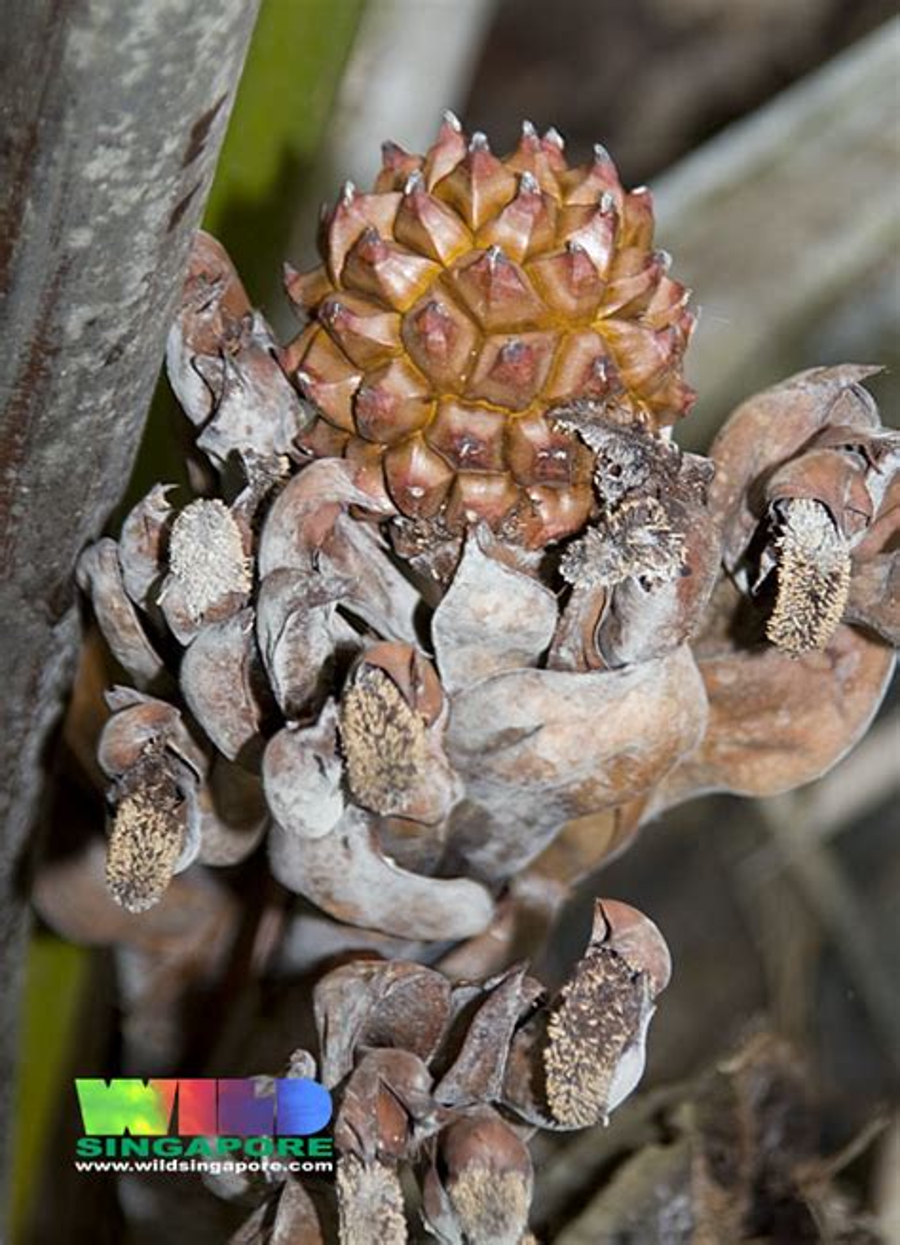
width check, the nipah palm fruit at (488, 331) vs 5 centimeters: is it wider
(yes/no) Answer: yes
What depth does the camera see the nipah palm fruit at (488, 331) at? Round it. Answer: 54 centimeters
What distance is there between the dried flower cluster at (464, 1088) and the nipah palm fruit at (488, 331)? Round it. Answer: 16 centimeters
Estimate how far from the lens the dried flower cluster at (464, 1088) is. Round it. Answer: 54 centimeters
